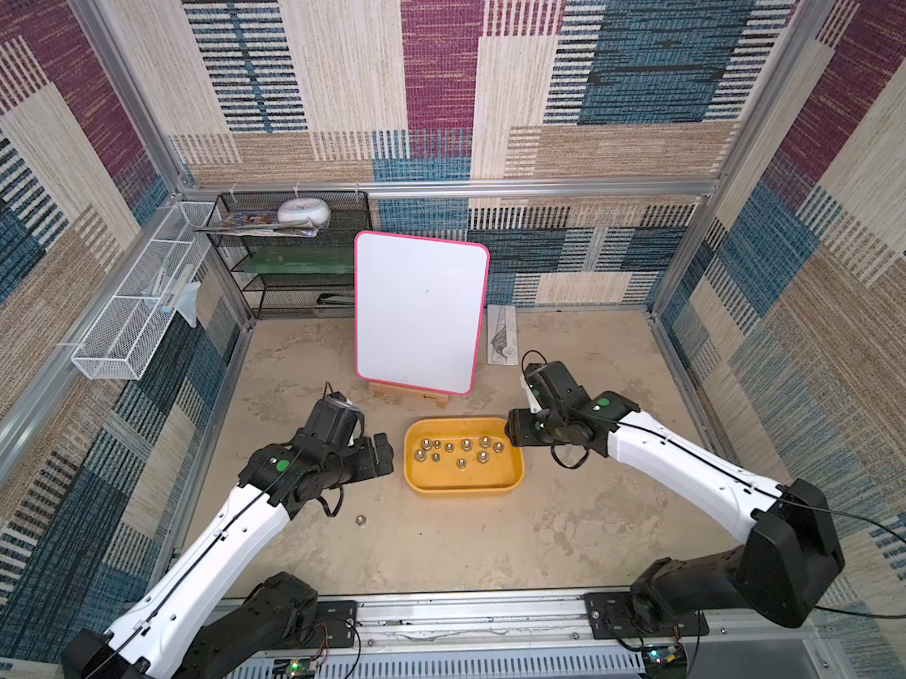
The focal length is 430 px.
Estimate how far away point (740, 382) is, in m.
0.94
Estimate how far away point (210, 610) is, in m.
0.45
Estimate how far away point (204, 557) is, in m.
0.44
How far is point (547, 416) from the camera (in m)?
0.71
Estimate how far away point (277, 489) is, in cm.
49.3
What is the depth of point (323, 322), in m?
1.20
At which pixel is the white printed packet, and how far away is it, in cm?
(502, 317), 120.4 cm
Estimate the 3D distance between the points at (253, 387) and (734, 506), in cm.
99.8
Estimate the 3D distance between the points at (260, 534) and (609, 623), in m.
0.62
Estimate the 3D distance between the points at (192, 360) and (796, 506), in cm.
110.2
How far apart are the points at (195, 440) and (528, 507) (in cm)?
77.3
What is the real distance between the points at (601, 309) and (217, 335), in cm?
106.9
